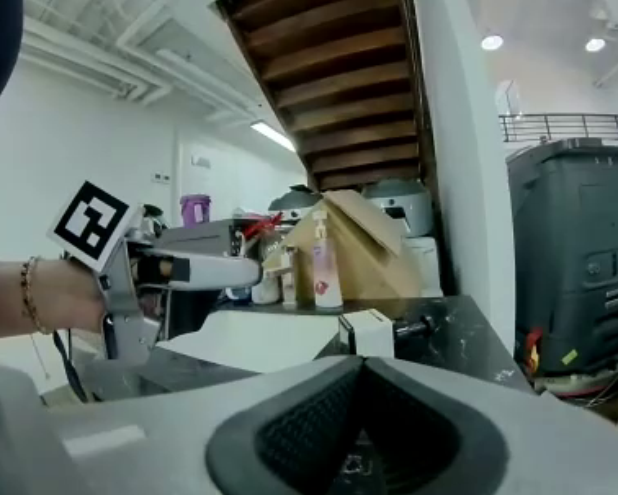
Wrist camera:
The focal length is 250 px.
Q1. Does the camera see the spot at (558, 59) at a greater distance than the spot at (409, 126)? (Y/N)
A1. Y.

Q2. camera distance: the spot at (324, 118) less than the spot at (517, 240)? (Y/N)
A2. N.

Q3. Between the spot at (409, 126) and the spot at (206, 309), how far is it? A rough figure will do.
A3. About 229 cm.

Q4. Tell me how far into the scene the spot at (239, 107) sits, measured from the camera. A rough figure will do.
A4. About 275 cm.

